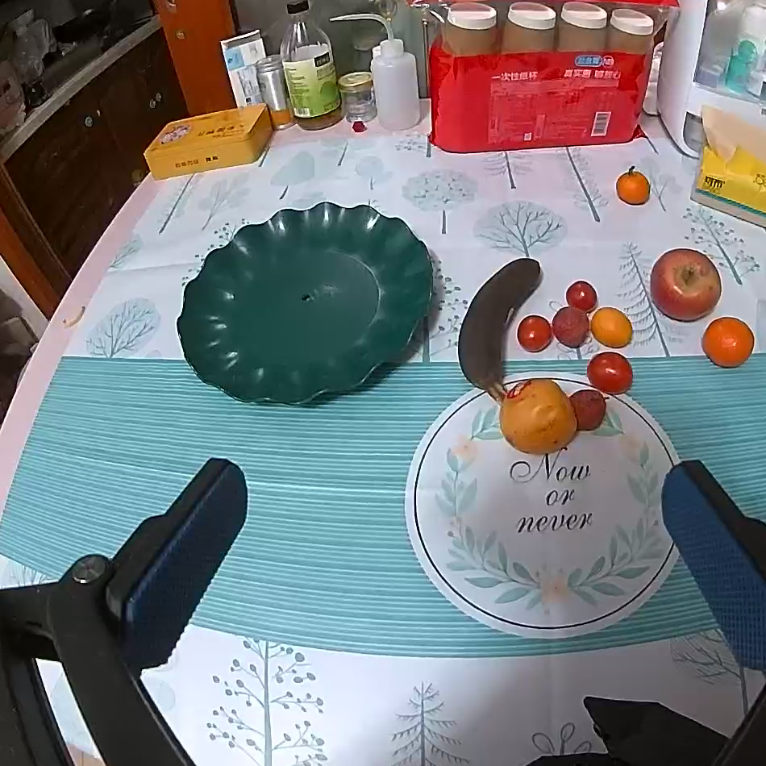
Is the width of the yellow-orange pear-like fruit above 3 centimeters? True or false?
Answer: True.
Nearer to camera: the yellow tissue pack, or the blackened banana?
Answer: blackened banana
closest to cam between the empty dark green scalloped plate and the white storage box?
Answer: empty dark green scalloped plate
How much distance separates the camera from the small tangerine in cm?
Answer: 52.1
Between the yellow tin and the red apple, which is at greater depth?
Answer: yellow tin
